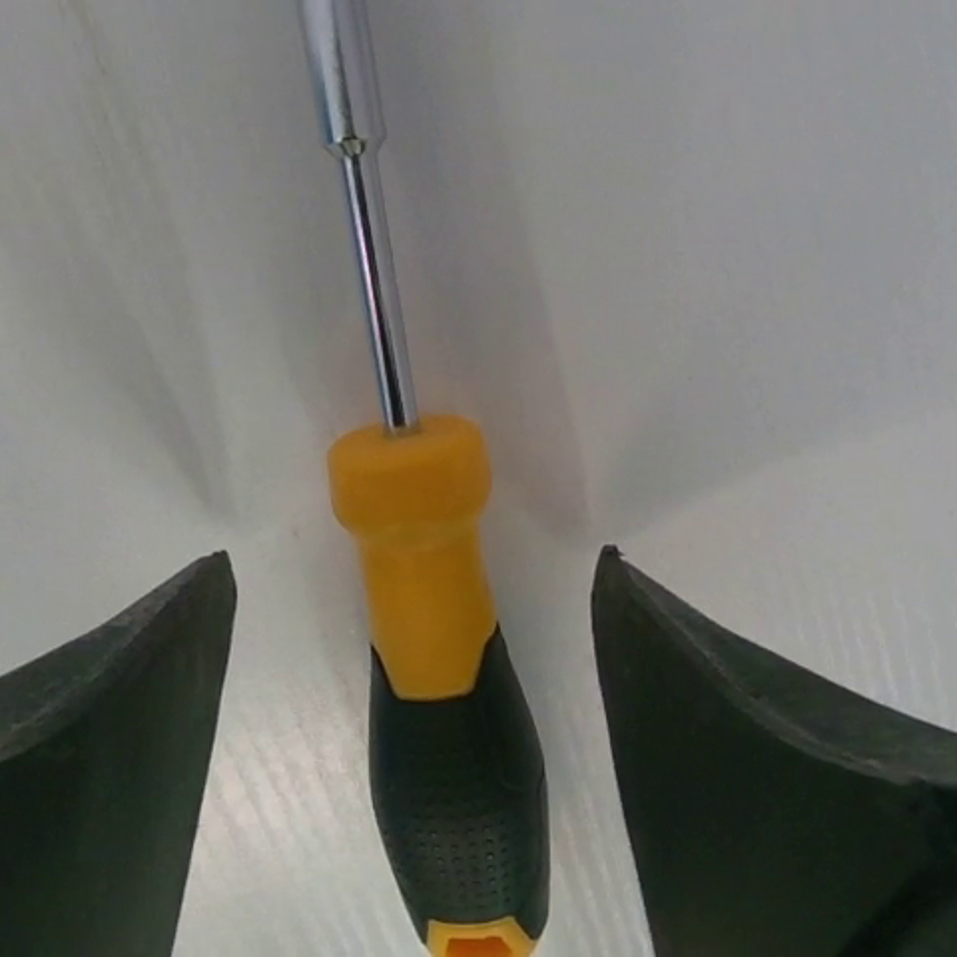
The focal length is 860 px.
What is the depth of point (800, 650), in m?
0.165
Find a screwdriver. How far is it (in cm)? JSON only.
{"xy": [457, 748], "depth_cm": 14.4}
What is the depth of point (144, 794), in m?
0.100
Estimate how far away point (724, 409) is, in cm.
14.8
